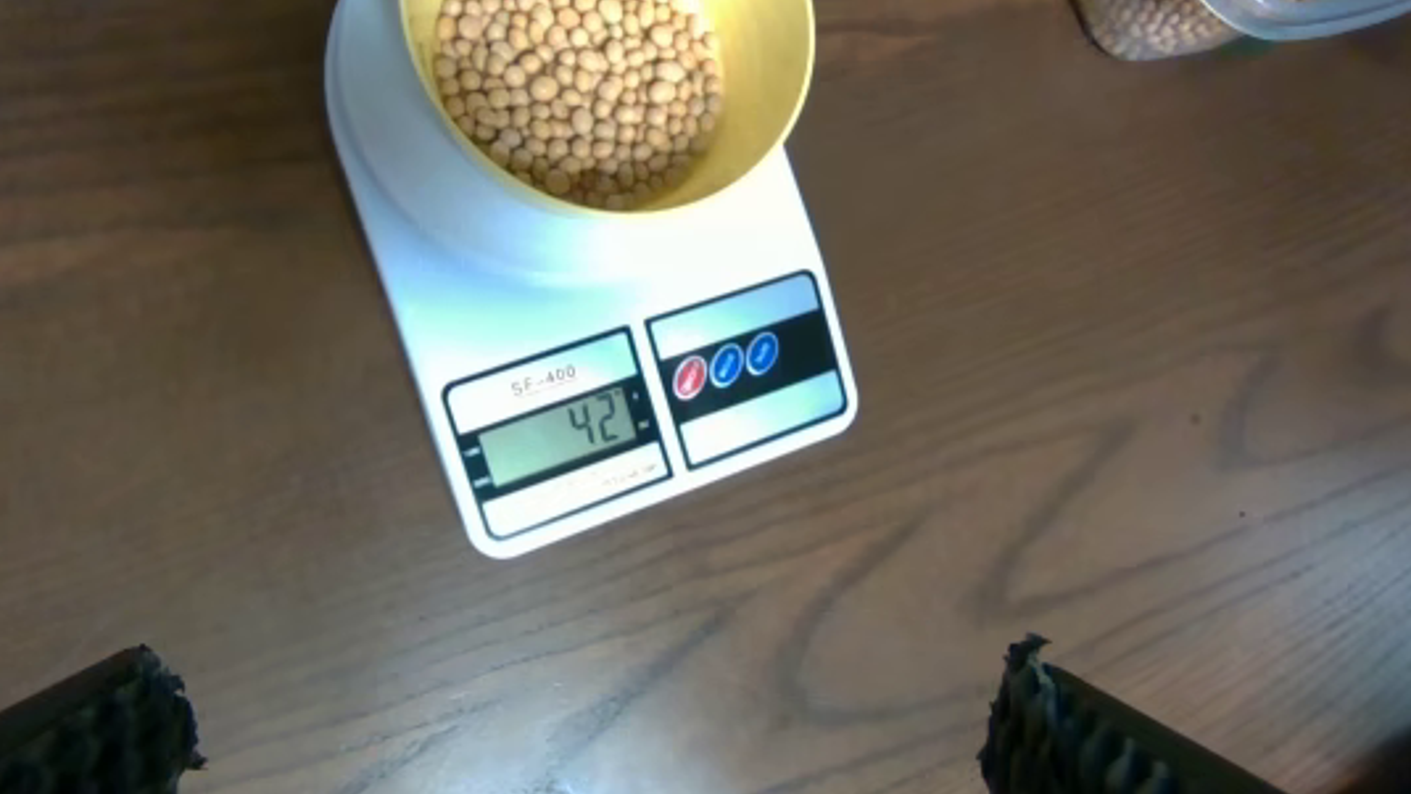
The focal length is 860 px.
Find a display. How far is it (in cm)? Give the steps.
Location: (584, 426)
Edge pixels: (490, 460), (629, 411)
Apparent span = sqrt((629 - 490)^2 + (460 - 411)^2) = 147 px
Physical span ≈ 5.0 cm
Distance = focal length * physical span / apparent span = 860 * 5.0 / 147 = 29.3 cm
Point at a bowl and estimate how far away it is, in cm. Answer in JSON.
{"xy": [755, 51], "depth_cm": 27.0}
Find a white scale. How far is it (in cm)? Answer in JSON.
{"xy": [626, 346], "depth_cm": 29.4}
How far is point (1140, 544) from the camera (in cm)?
36.1
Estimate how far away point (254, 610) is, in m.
0.281
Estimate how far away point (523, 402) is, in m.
0.285
